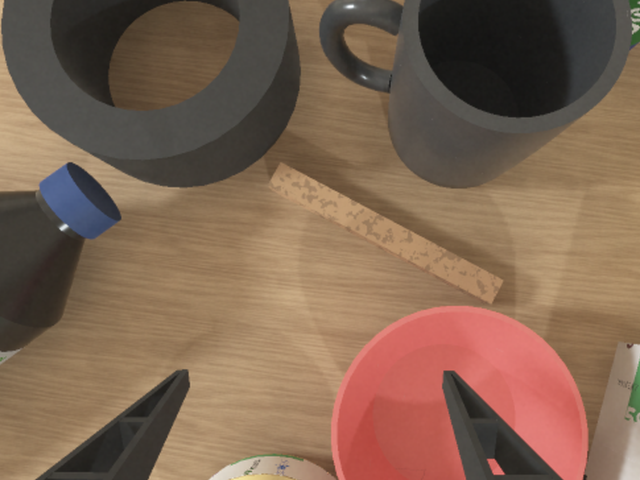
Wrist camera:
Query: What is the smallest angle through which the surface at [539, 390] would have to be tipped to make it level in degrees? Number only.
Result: 61
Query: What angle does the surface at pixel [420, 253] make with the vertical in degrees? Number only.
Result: 90
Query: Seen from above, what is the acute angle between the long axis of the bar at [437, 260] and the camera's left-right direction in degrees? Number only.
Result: 29
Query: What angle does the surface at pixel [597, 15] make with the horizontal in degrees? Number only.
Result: 90
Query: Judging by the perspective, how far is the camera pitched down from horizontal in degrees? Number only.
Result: 82
